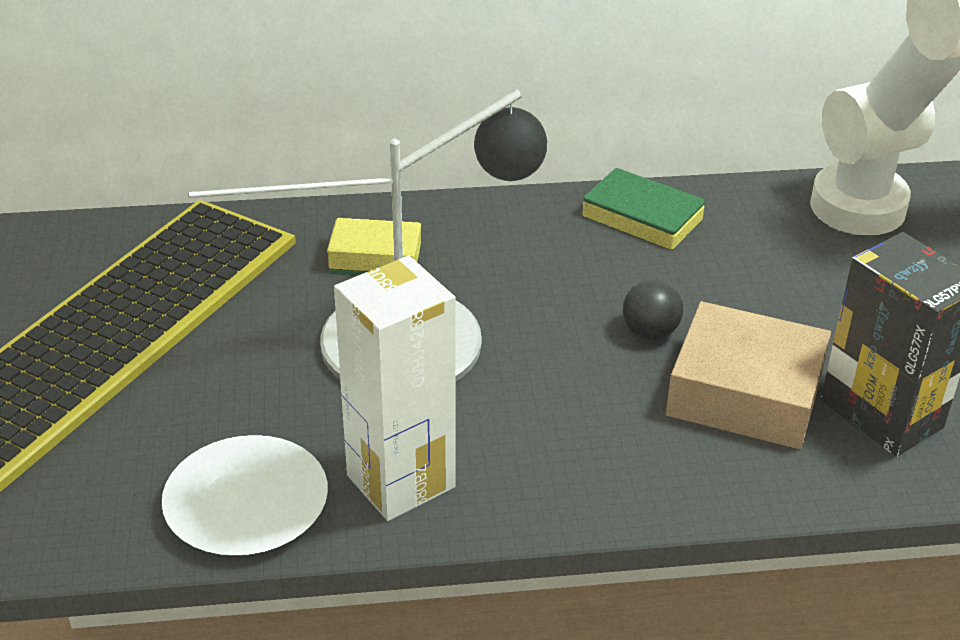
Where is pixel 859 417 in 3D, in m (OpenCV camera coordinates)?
(0.347, 0.089, 1.273)

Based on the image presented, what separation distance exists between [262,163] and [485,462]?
2.114 feet

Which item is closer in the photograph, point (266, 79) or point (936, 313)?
point (936, 313)

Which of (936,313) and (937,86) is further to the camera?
(937,86)

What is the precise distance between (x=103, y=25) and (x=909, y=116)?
0.892 meters

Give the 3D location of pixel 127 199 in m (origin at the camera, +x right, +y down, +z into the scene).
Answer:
(-0.440, -0.150, 1.739)

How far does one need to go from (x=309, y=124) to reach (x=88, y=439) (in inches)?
22.85

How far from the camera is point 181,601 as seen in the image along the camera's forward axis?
44.99 inches

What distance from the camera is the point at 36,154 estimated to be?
1.684 metres

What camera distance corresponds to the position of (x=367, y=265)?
4.727 feet

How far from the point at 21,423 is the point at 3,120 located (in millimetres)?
540

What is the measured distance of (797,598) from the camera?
7.541 feet

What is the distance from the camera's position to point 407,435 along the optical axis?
44.85 inches

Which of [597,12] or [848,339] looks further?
[597,12]

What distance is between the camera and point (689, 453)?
4.113 ft

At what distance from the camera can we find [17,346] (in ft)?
4.370

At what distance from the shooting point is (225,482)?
1.214 meters
